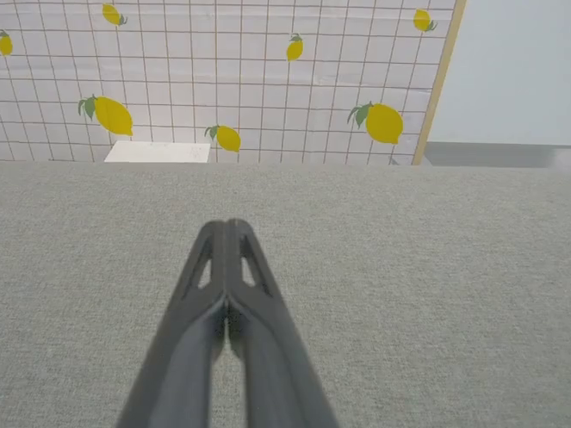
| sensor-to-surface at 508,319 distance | 279 mm. |
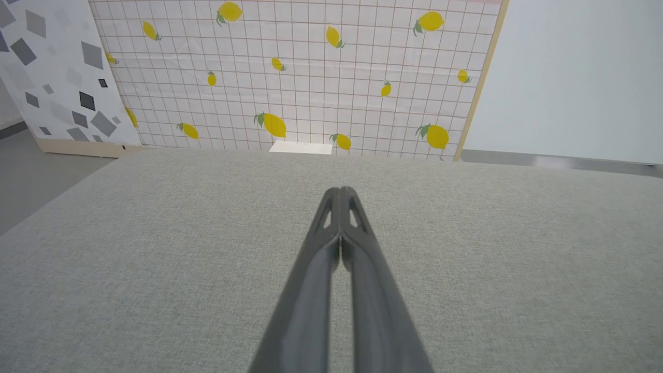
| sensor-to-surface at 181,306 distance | 199 mm. |
